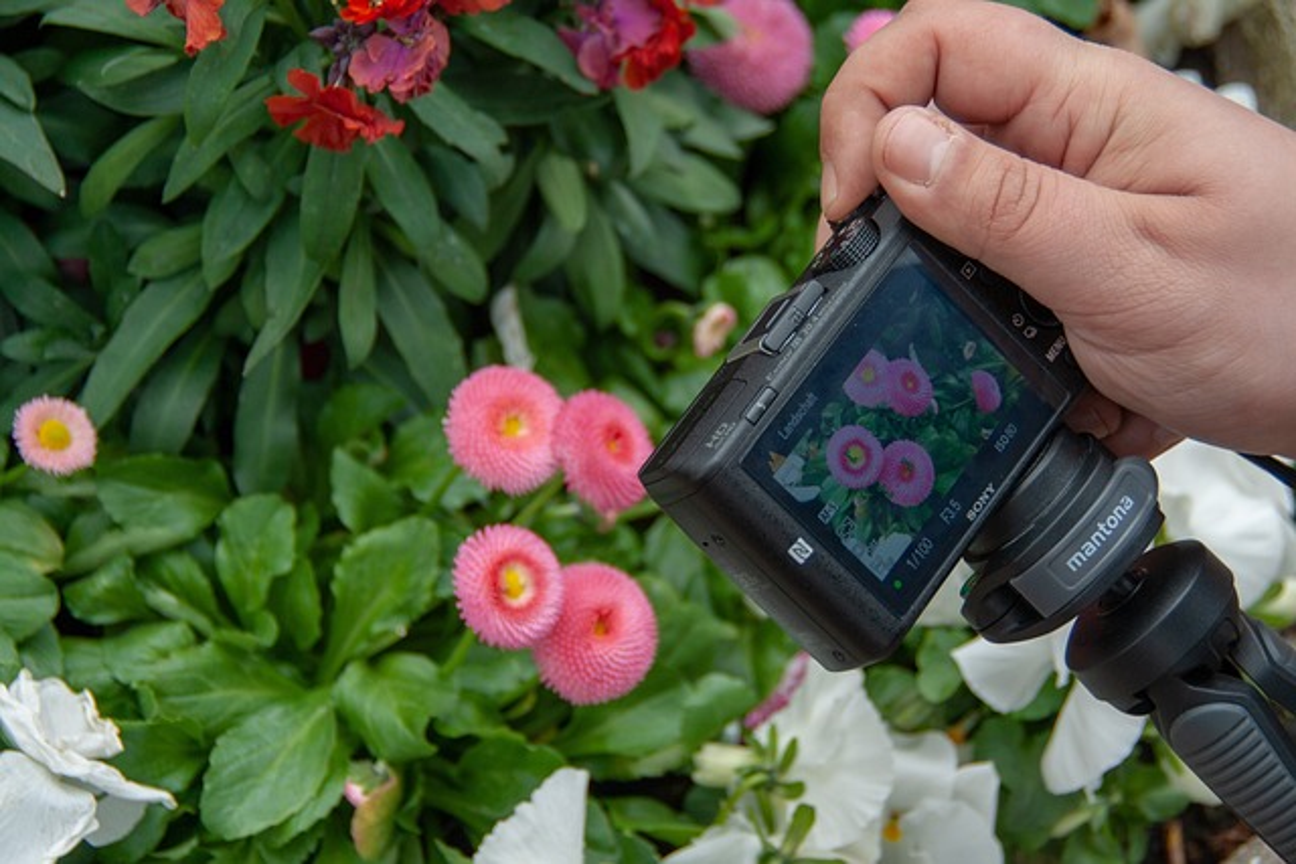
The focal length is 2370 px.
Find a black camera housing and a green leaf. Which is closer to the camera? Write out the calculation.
Black camera housing: pixel (863, 432), depth ≈ 59.1 cm
Green leaf: pixel (213, 684), depth ≈ 69.9 cm
Compare the depths: 59.1 < 69.9
Closer to the camera: black camera housing
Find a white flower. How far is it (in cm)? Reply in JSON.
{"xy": [1078, 715], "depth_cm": 72.1}
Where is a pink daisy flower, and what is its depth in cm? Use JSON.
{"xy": [598, 636], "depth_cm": 68.4}
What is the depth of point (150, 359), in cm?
71.2
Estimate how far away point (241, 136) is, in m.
0.687
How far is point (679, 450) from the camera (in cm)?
57.2
